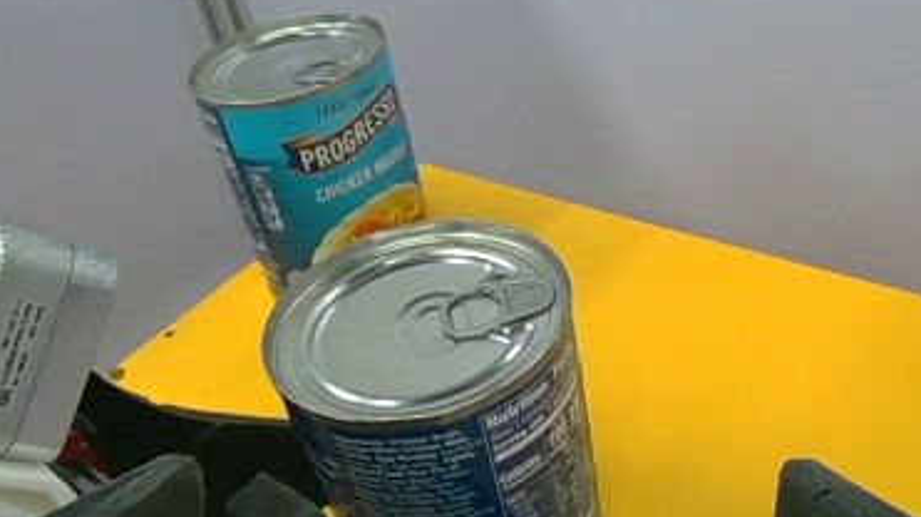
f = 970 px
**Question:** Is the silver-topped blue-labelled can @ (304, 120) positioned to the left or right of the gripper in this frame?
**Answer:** Left

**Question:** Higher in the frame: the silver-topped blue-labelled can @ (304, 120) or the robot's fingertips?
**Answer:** The silver-topped blue-labelled can @ (304, 120)

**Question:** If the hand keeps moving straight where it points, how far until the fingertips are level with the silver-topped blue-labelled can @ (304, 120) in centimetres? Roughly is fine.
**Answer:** Roughly 24 centimetres

